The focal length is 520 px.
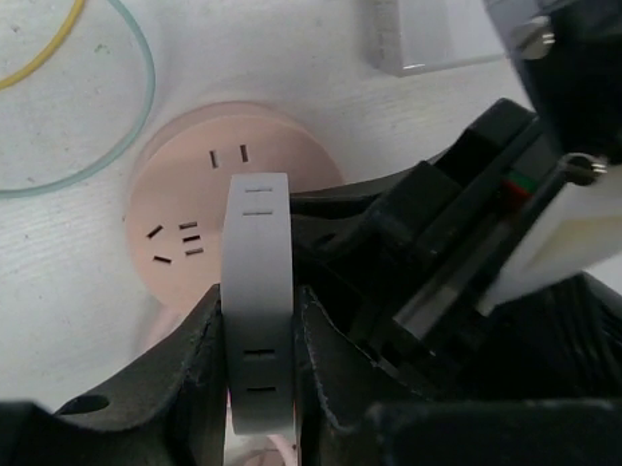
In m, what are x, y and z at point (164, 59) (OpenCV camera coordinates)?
(-0.064, -0.075, 0.221)

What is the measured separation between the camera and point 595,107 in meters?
0.08

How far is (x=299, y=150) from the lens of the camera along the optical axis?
22.3 centimetres

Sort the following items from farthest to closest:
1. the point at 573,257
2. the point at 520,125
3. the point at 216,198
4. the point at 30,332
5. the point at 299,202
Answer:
the point at 30,332
the point at 216,198
the point at 299,202
the point at 520,125
the point at 573,257

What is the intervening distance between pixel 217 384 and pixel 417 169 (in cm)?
6.6

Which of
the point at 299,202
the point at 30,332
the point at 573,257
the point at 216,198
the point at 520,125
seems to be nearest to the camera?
the point at 573,257

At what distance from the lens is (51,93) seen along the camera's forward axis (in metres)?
0.21

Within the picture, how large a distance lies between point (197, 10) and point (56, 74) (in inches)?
2.57

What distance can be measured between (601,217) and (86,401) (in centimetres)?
9.1

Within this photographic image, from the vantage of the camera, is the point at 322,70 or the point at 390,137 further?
the point at 390,137

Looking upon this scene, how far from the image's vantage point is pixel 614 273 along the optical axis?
341 mm

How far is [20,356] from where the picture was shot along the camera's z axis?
0.26 meters

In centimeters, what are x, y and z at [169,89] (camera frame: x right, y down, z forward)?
(-6.3, -6.4, 22.7)

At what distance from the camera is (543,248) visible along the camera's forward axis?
0.10 metres

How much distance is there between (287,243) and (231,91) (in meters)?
0.13

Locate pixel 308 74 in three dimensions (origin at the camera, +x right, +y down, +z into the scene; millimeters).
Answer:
(-1, -74, 240)

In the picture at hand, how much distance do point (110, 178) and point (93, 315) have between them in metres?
0.07

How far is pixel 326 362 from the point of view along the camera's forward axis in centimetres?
9.0

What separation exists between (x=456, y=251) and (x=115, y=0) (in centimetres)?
16.6

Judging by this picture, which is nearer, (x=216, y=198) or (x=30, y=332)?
(x=216, y=198)

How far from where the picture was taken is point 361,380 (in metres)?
0.08

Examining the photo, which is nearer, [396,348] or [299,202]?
[396,348]

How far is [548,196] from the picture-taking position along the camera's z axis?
0.12 meters
